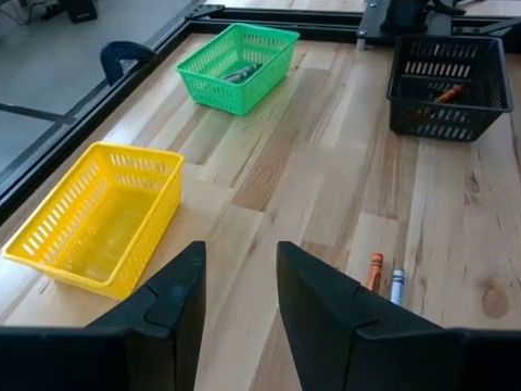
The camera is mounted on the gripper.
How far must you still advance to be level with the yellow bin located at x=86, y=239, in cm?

23.1 cm

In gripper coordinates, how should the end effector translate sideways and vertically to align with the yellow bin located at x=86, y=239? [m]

0.142 m to the left, 0.109 m down

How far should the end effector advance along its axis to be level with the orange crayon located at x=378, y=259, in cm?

17.0 cm

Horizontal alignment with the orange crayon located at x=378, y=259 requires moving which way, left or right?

right

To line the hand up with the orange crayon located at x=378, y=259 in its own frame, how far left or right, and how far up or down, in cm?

13.2 cm to the right, 9.7 cm down

